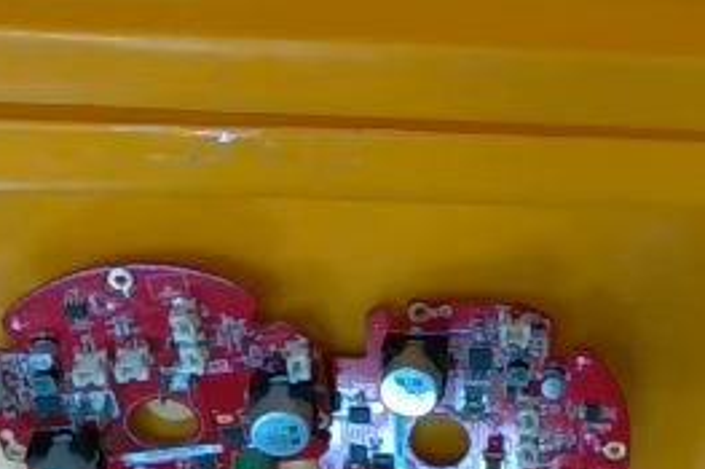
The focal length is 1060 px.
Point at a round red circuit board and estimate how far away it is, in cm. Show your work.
Pixel: (542, 440)
Opposite edges: (334, 418), (628, 459)
Span in pixels = √((628 - 334)² + (459 - 418)²) = 297 px
True span ≈ 8.4 cm
Depth = focal length × true span / span in pixels = 1060 × 8.4 / 297 = 30.0 cm
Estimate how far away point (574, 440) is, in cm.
29.6
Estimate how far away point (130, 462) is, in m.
0.297
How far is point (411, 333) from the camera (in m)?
0.287
